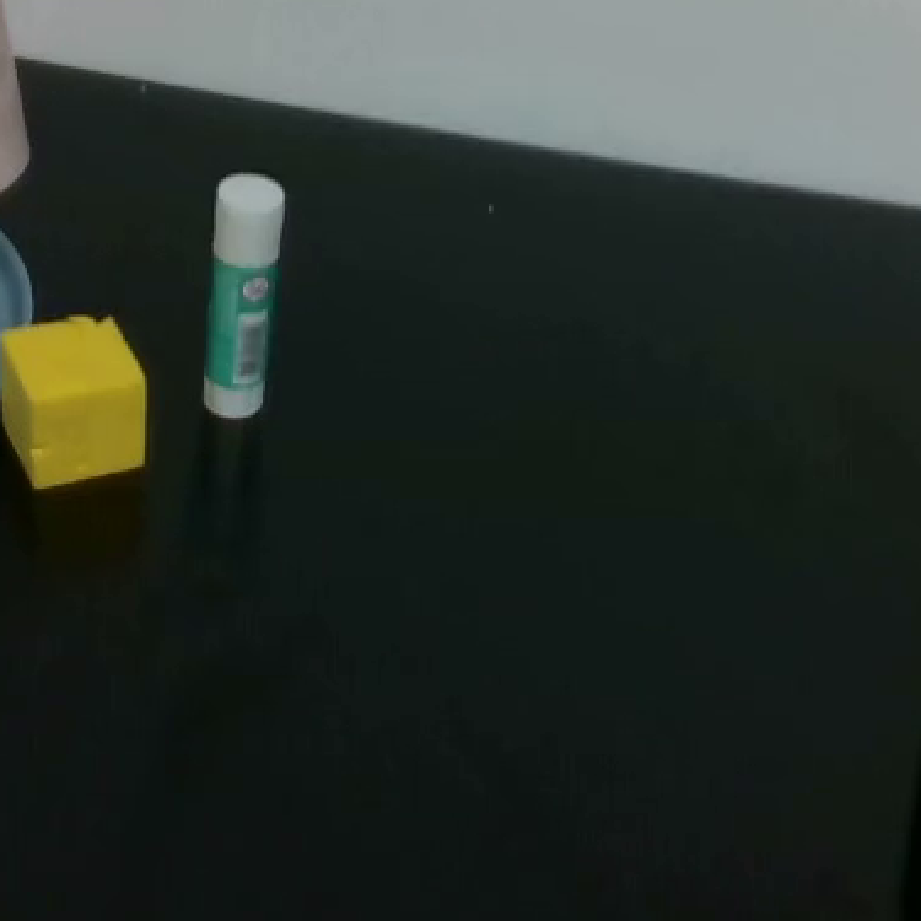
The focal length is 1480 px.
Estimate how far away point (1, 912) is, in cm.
29.4
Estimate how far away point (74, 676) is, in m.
0.339
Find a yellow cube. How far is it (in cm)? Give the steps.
Pixel: (72, 374)
Endpoints: (60, 323), (88, 477)
Apparent size = √((88 − 60)² + (477 − 323)²) = 157 px
Physical size ≈ 4.1 cm
Distance from the camera = focal length × physical size ÷ apparent size = 1480 × 4.1 ÷ 157 = 38.6 cm
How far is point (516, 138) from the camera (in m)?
0.557
